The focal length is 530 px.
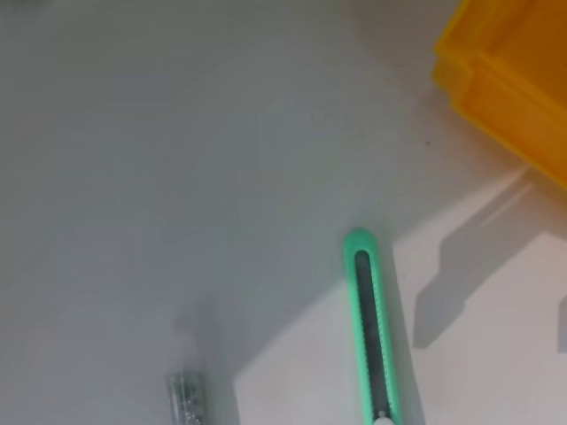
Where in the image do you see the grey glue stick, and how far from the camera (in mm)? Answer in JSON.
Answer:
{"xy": [186, 395], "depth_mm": 226}

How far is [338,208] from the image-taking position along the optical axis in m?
0.25

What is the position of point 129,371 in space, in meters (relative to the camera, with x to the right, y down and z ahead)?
(-0.069, 0.069, 0.235)

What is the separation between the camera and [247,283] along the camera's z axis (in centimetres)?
24.1

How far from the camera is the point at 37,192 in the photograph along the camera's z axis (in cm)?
25.3

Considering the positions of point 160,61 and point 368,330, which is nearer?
point 368,330

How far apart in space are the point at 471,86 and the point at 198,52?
132mm

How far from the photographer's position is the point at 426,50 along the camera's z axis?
25.9 cm

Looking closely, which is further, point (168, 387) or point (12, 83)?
point (12, 83)

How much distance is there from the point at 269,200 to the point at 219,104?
0.05 metres

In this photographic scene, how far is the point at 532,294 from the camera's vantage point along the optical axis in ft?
0.77

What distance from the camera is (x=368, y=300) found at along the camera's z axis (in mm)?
233

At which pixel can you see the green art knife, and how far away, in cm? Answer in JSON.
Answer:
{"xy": [371, 337], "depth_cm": 22.9}

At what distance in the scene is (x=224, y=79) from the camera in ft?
0.85

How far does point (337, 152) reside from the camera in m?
0.25

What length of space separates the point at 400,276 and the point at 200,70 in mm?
137

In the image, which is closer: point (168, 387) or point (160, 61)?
point (168, 387)

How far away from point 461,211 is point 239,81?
4.74 inches

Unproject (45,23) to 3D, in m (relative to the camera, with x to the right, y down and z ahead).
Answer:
(-0.122, -0.095, 0.271)
